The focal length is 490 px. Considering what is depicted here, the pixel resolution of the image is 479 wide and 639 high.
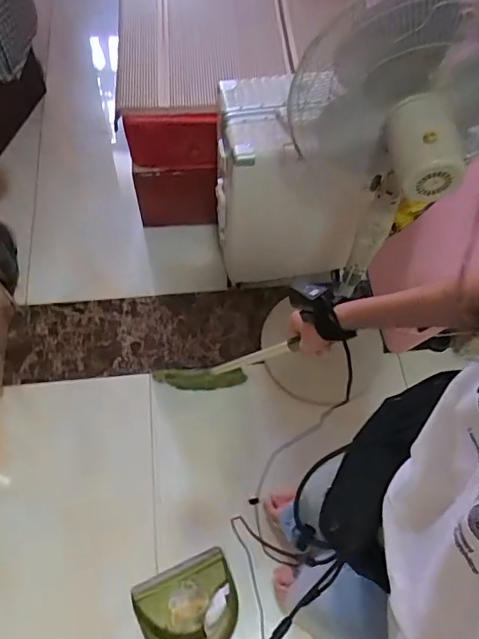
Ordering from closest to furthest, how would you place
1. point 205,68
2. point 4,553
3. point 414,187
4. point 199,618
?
1. point 414,187
2. point 199,618
3. point 4,553
4. point 205,68

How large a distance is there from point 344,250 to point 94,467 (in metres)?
1.038

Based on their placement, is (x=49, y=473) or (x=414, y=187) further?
(x=49, y=473)

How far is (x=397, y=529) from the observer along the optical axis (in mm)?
450

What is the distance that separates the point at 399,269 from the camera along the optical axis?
1891 millimetres

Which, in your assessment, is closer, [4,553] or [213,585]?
[213,585]

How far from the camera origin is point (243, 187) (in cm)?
130.8

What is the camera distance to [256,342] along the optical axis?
1639 millimetres

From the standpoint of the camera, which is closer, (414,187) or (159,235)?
(414,187)

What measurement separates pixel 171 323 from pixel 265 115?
0.739m

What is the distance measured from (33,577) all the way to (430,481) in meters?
1.382

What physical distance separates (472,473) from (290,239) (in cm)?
125.1

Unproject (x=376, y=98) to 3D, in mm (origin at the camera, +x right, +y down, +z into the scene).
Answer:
(271, -438, 977)

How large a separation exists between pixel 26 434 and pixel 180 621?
69.5 cm

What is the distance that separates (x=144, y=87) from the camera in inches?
81.86

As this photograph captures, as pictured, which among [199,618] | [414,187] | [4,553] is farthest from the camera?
[4,553]

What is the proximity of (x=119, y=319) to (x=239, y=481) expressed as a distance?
2.146 ft

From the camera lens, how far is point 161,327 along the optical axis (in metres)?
1.646

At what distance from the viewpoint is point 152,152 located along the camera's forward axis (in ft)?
4.896

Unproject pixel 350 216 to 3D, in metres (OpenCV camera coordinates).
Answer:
(0.305, -0.283, 1.361)

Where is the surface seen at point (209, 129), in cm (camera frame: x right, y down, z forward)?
(-8.9, -55.8, 145.6)

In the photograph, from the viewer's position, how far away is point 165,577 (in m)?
1.312

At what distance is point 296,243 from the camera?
1600mm
